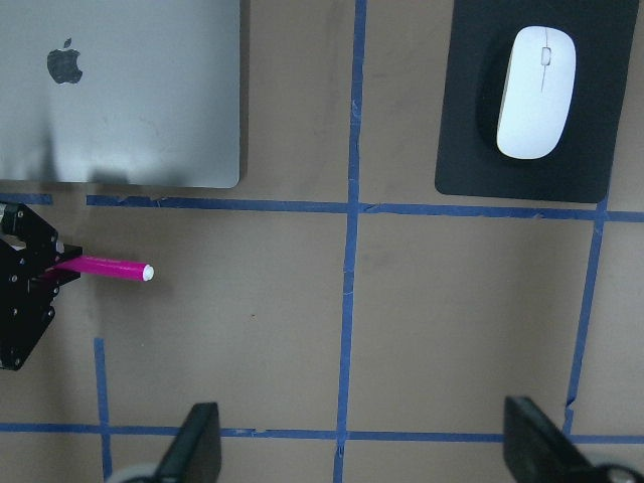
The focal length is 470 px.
(1) What's the fingertip-to-target distance if the target is the mouse?
Solution: approximately 13.9 in
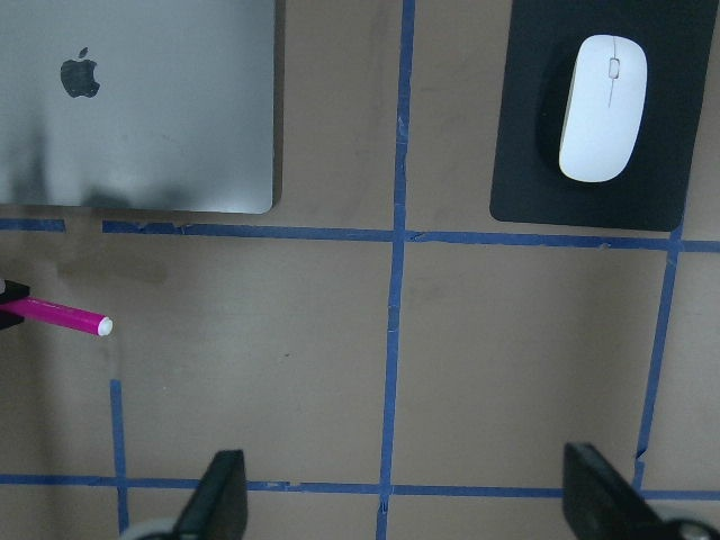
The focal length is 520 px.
(2) What's the fingertip-to-target distance if the target is the mouse?
Solution: approximately 14.1 in
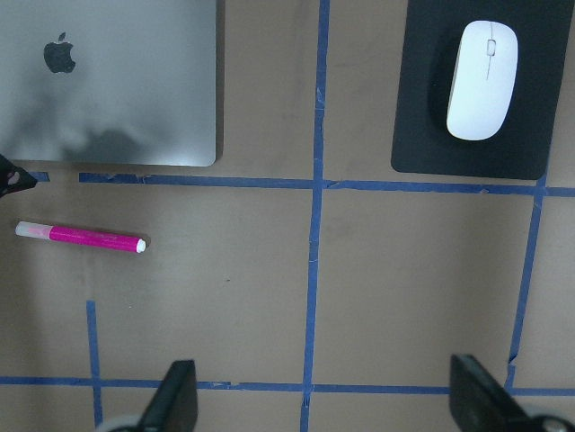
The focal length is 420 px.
(3) What's the fingertip-to-target distance if the target is the mouse?
Solution: approximately 14.0 in
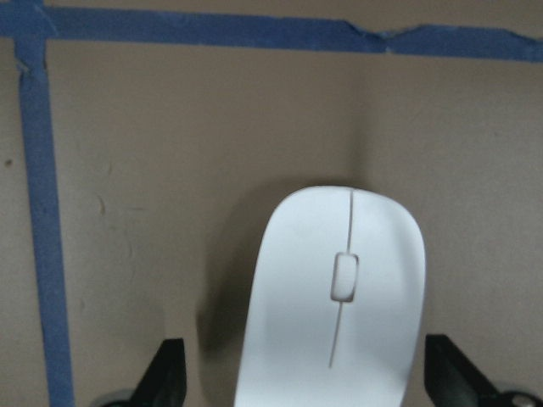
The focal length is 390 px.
(4) What's the fingertip-to-target distance if the target is the mouse?
Solution: approximately 1.5 in
